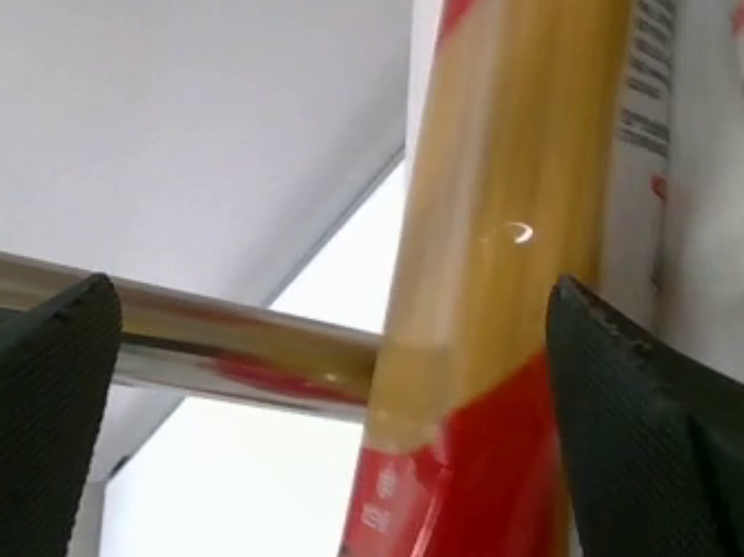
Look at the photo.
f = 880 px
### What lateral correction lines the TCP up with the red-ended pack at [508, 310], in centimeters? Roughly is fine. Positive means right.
+4

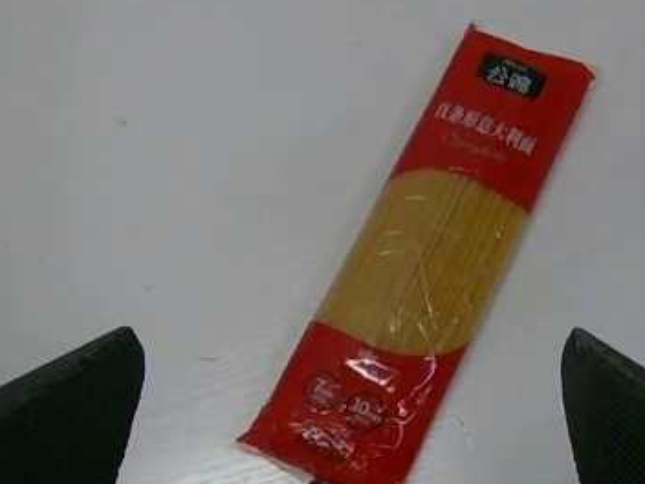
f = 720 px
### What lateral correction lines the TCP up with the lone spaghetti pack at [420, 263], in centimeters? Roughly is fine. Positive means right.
+3

